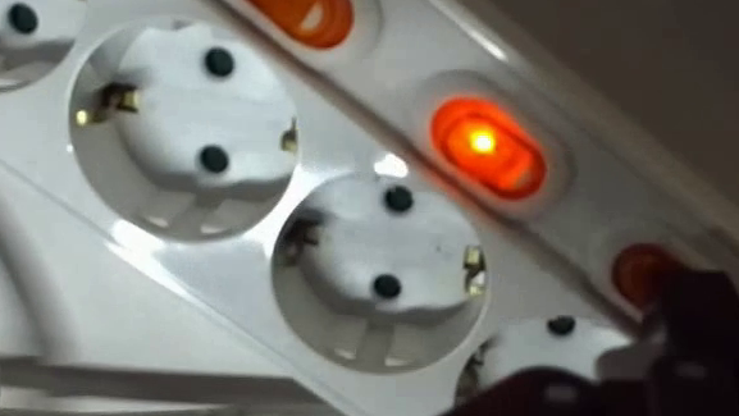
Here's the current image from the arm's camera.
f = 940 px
Distance (point (396, 87), point (209, 261)) (cm)	5.1
point (484, 247) to point (582, 156) dist (cm)	2.6
estimated depth of point (396, 87) (cm)	16.7
camera depth of point (28, 168) (cm)	18.5
